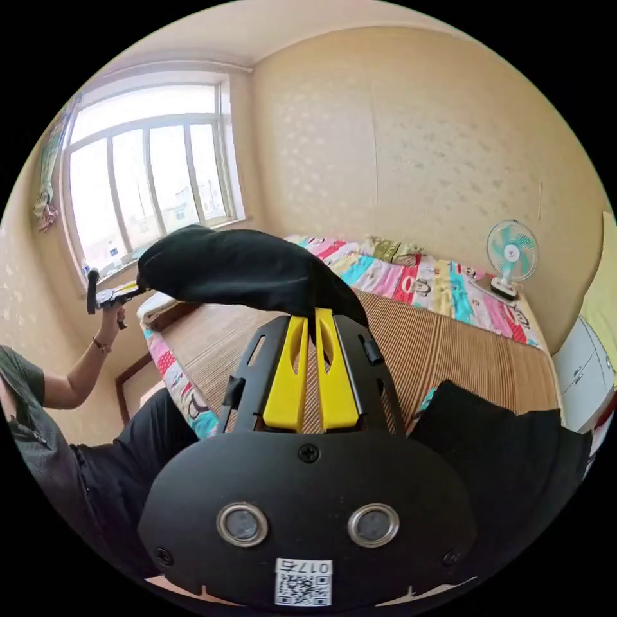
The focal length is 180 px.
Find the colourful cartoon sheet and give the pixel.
(411, 272)

